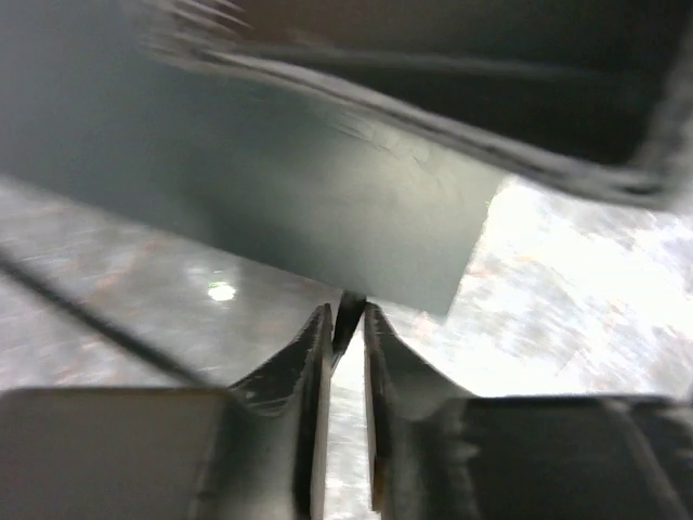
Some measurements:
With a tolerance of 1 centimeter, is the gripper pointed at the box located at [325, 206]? No.
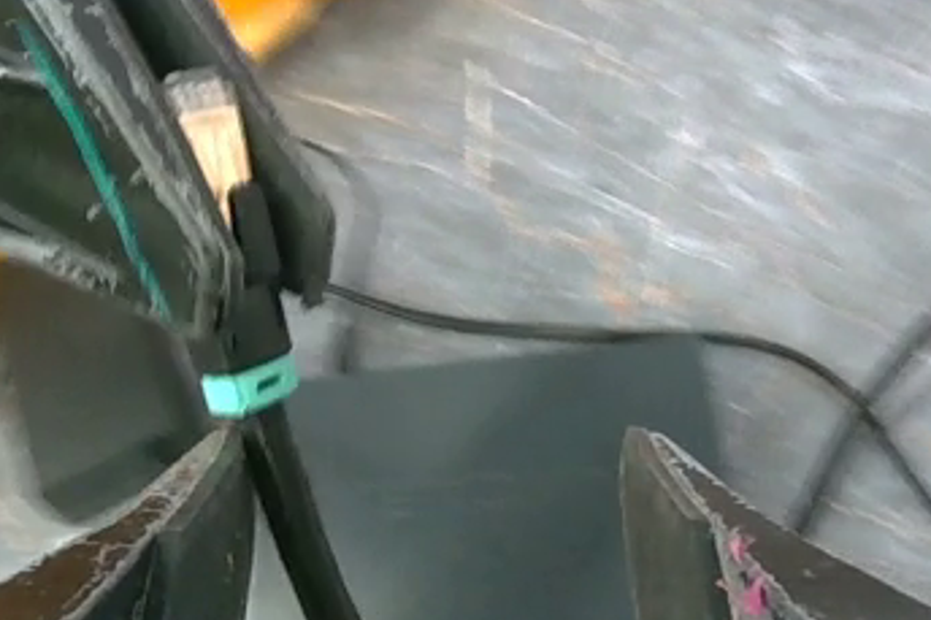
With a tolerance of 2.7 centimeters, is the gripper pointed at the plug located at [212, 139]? No.
